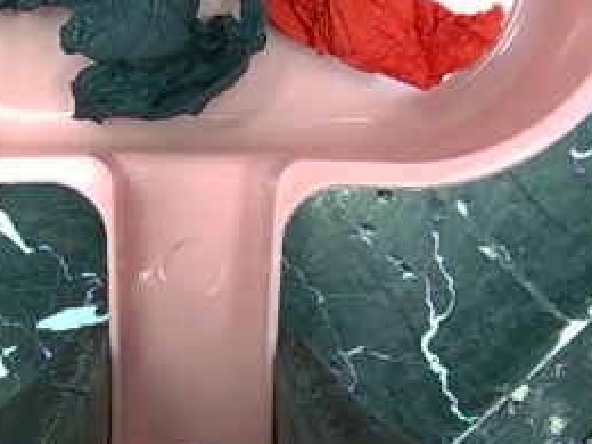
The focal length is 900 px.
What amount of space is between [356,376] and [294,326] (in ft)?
0.056

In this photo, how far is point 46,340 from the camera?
17.7cm

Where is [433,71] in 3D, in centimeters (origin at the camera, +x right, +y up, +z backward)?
(2.3, 2.5, -15.3)

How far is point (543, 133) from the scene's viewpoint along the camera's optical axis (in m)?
0.139

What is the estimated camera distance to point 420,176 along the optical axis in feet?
0.453

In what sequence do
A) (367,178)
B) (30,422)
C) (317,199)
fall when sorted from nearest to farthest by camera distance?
(30,422), (367,178), (317,199)

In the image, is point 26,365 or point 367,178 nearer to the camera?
point 367,178

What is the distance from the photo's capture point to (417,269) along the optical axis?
18.2cm

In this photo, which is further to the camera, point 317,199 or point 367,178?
point 317,199

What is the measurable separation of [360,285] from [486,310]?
2.6 cm

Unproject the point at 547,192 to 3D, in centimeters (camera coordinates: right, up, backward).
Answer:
(4.9, 0.6, -18.1)

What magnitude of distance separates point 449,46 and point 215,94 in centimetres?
4.0

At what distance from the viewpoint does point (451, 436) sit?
0.628ft

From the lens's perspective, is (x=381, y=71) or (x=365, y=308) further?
(x=365, y=308)

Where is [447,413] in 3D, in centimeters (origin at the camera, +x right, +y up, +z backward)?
(3.1, -4.0, -19.0)

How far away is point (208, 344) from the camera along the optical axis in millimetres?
138

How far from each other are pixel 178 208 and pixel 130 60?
28mm

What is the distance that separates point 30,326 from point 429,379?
82mm

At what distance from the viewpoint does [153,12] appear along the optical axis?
144 millimetres

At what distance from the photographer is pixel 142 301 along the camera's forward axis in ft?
0.448

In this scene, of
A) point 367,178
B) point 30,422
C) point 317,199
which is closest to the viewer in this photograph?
point 30,422

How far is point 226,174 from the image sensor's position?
0.450 ft
